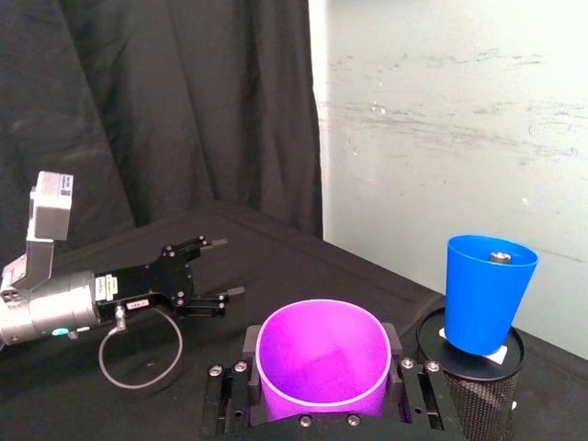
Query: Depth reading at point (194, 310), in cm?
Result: It's roughly 38.3 centimeters from the lens.
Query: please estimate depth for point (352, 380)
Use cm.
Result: Somewhere near 16.6 centimeters.
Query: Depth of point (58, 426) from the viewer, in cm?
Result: Point (58, 426) sits about 37.5 centimeters away.
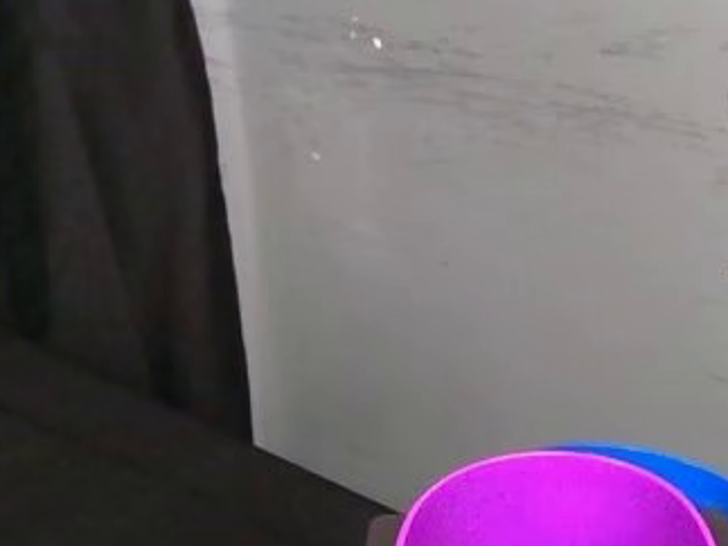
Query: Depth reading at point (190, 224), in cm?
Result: It's roughly 88.0 centimeters from the lens.
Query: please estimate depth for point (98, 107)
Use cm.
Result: Somewhere near 82.0 centimeters.
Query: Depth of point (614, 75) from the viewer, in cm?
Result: Point (614, 75) sits about 61.9 centimeters away.
